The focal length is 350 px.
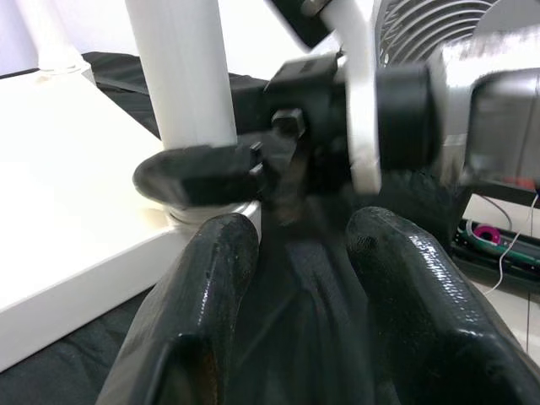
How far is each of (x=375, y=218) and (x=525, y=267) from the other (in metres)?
1.055

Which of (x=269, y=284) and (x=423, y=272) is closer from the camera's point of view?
(x=423, y=272)

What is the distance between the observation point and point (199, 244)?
74 millimetres

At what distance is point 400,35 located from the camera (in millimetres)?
360

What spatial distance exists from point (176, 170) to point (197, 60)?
4.8cm

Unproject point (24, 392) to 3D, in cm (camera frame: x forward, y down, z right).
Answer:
(16.5, 9.1, -11.9)

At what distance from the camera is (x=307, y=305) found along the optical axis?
20.9cm

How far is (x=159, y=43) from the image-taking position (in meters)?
0.143

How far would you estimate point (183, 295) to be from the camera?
61 millimetres

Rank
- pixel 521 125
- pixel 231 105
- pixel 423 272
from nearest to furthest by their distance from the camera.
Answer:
1. pixel 423 272
2. pixel 521 125
3. pixel 231 105

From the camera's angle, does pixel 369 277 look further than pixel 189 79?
No

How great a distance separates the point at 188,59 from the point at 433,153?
0.109 metres

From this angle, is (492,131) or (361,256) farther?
(492,131)

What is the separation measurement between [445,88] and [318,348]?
0.144 meters

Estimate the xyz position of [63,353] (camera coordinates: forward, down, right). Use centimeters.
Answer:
(17.9, 8.0, -11.0)

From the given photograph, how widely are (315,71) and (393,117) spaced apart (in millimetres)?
36

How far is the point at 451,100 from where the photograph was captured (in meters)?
0.119

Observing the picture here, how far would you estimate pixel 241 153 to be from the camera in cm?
13.8

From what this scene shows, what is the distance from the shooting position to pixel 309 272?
0.739ft

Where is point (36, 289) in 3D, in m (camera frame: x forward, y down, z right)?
(0.166, 0.042, -0.115)

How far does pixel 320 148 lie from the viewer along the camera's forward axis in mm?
143

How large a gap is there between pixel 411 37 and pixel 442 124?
288 mm

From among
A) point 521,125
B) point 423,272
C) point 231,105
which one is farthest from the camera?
point 231,105
